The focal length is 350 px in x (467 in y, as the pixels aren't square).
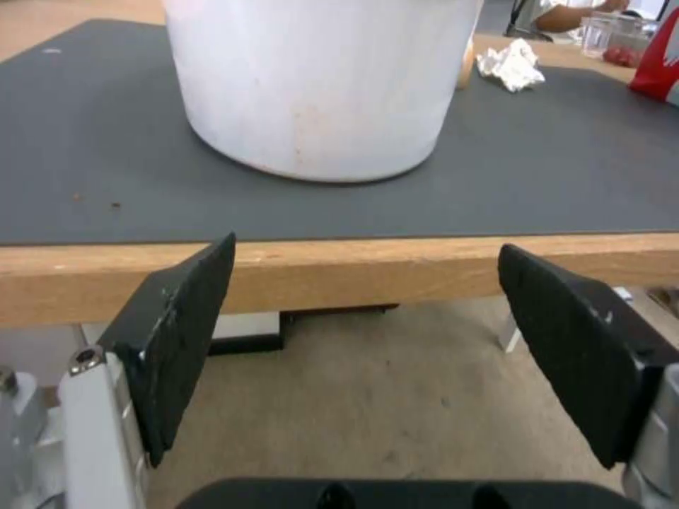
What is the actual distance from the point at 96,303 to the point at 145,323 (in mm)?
88

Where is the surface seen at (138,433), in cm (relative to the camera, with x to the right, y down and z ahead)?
(-4.5, 3.0, 7.7)

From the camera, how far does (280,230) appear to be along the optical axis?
16.8 cm

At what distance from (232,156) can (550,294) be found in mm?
168

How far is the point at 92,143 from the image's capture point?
7.99 inches

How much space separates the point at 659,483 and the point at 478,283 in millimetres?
120

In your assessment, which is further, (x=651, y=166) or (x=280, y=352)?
(x=280, y=352)

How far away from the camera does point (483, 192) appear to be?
0.721 feet

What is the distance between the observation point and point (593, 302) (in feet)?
0.29

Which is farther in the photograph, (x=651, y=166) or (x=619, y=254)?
(x=651, y=166)

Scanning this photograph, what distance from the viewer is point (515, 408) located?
3.432 ft

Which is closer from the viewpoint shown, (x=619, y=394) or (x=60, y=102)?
(x=619, y=394)

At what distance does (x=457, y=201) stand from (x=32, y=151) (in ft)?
0.79

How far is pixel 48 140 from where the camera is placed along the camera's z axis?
0.648 ft

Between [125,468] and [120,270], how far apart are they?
0.335 feet

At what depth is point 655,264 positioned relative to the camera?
0.21 metres

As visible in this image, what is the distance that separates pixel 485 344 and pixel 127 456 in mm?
1314

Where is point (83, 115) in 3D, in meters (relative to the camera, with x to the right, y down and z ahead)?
(-0.169, -0.070, 0.227)

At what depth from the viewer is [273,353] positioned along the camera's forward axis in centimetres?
111.6

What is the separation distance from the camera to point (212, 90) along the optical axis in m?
0.18

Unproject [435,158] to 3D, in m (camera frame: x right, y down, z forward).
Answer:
(0.069, -0.052, 0.244)

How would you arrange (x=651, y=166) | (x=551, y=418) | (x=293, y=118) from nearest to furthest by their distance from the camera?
(x=293, y=118)
(x=651, y=166)
(x=551, y=418)

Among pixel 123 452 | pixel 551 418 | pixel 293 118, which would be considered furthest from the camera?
pixel 551 418
